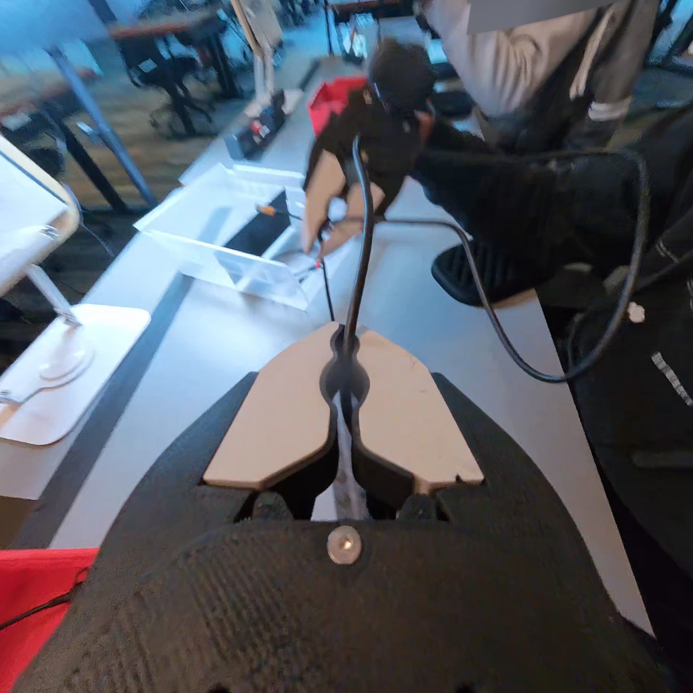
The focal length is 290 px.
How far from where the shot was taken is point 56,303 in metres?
0.435

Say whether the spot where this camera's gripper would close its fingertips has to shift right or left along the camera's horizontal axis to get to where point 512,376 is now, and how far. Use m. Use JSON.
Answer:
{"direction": "right", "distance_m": 0.208}

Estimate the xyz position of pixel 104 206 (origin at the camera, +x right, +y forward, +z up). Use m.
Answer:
(-1.802, 2.168, 1.040)

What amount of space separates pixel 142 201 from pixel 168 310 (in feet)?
7.822

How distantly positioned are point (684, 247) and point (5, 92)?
2464 millimetres

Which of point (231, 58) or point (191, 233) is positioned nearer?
point (191, 233)

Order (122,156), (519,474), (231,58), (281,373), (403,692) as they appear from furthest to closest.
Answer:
1. (231,58)
2. (122,156)
3. (281,373)
4. (519,474)
5. (403,692)

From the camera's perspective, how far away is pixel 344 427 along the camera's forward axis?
34.6 centimetres

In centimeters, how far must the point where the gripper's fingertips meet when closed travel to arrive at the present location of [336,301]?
32.5

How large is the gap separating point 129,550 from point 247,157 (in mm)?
942

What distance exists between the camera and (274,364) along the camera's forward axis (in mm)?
99

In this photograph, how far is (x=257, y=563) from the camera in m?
0.047

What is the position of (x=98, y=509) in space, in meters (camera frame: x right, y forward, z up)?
(-0.272, 0.319, -0.179)

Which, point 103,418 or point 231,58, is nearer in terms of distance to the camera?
point 103,418

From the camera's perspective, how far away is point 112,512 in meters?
0.316

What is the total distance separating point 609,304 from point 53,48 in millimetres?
928

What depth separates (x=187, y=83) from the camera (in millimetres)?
3768

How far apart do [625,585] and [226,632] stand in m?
0.365

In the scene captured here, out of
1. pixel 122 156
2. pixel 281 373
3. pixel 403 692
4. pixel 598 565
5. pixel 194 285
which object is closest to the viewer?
pixel 403 692

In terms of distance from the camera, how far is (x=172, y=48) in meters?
2.855

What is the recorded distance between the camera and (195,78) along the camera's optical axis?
3.867m

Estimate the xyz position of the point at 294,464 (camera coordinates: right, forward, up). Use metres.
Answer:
(-0.012, 0.067, -0.027)

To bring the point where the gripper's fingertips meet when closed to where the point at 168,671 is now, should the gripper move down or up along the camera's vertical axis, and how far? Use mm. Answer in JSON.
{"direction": "down", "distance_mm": 51}

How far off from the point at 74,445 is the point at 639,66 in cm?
128.4

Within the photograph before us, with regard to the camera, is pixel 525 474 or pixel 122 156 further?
pixel 122 156

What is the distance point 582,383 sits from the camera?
33.8 centimetres

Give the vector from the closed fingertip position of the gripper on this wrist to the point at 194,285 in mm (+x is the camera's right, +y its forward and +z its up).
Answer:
(-271, 374, 99)
